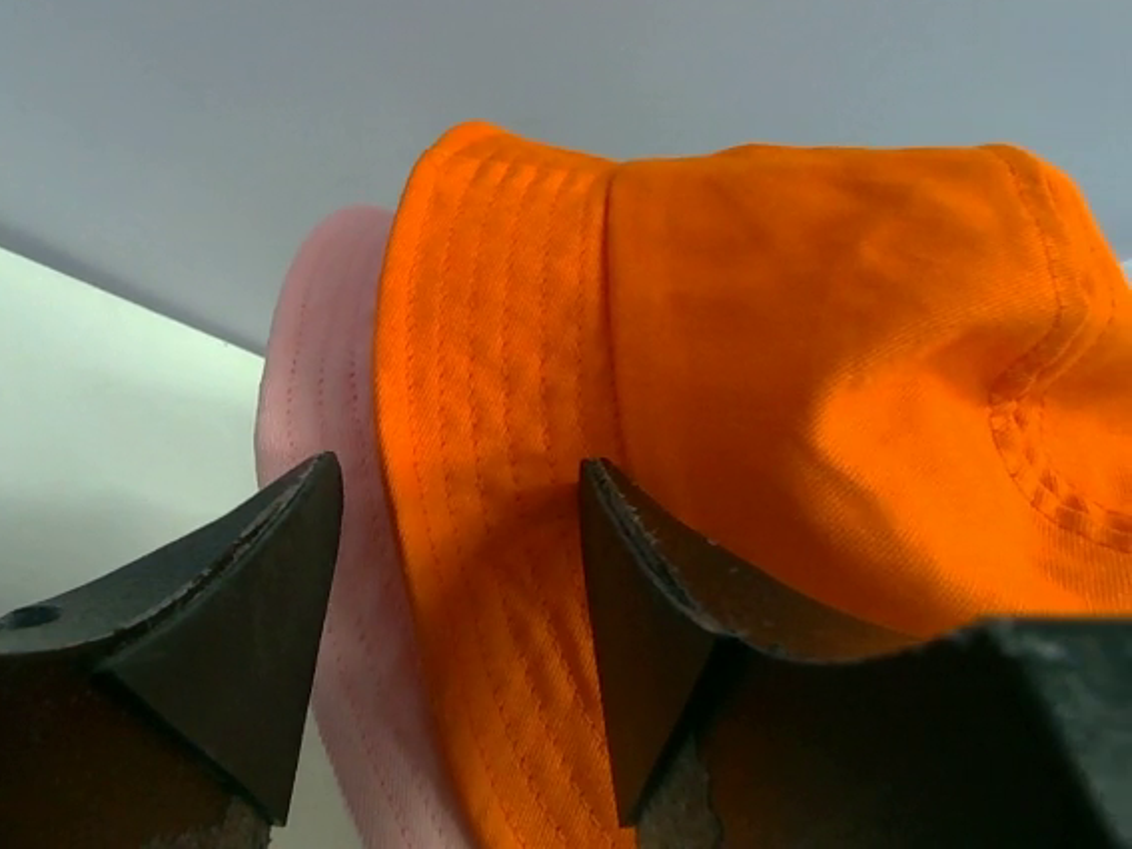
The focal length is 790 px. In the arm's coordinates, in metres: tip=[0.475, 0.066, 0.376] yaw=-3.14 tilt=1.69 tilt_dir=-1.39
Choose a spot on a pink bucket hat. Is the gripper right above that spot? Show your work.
Pink bucket hat: pixel (370, 708)
Spot straight below the gripper: (462, 468)
Error right in the picture ≈ 0.009 m (as if seen from straight overhead; perspective puts the point's pixel left of the landing spot)
Error up in the picture ≈ -0.038 m
Picture right, in the arm's axes = (cos(yaw), sin(yaw)) = (cos(-3.14), sin(-3.14)) = (-1.000, -0.002)
Picture up, in the arm's axes = (-sin(yaw), cos(yaw)) = (0.002, -1.000)
Move = error right × picture right + error up × picture up = 0.009 × (-1.000, -0.002) + (-0.038) × (0.002, -1.000) = (-0.009, 0.038) m
Goal = tip + move = (0.475, 0.066) + (-0.009, 0.038) = (0.466, 0.104) m
Length of the move = √((-0.009)² + 0.038²) = 0.039 m
Lined up (within 0.02 m)? 0.039 ≥ 0.02, so no
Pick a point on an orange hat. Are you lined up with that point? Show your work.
Orange hat: pixel (855, 358)
Spot straight below the gripper: (462, 468)
Error right in the picture ≈ 0.009 m
Error up in the picture ≈ -0.005 m (as if seen from straight overhead; perspective puts the point's pixel above the landing spot)
Picture right, in the arm's axes = (cos(yaw), sin(yaw)) = (cos(-3.14), sin(-3.14)) = (-1.000, -0.002)
Picture up, in the arm's axes = (-sin(yaw), cos(yaw)) = (0.002, -1.000)
Move = error right × picture right + error up × picture up = 0.009 × (-1.000, -0.002) + (-0.005) × (0.002, -1.000) = (-0.009, 0.005) m
Goal = tip + move = (0.475, 0.066) + (-0.009, 0.005) = (0.466, 0.071) m
Length of the move = √((-0.009)² + 0.005²) = 0.010 m
Lined up (within 0.02 m)? 0.010 < 0.02, so yes
